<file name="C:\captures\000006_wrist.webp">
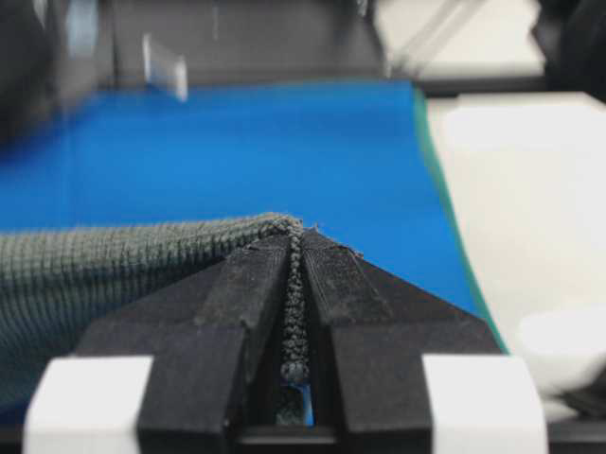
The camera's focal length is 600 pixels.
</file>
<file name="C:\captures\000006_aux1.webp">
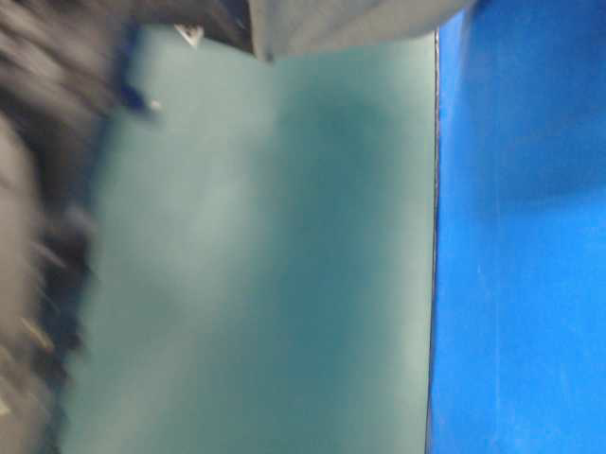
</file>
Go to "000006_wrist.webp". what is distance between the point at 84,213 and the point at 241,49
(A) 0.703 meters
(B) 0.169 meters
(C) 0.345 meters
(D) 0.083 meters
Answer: B
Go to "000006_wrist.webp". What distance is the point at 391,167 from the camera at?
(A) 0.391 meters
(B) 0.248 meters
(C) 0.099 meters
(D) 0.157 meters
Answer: A
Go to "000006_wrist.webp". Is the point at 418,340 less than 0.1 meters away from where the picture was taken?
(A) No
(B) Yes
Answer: B
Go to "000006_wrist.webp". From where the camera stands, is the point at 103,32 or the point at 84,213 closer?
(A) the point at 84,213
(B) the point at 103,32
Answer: A
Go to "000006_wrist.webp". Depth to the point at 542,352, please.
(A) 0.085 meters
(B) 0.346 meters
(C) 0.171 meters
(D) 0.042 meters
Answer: B
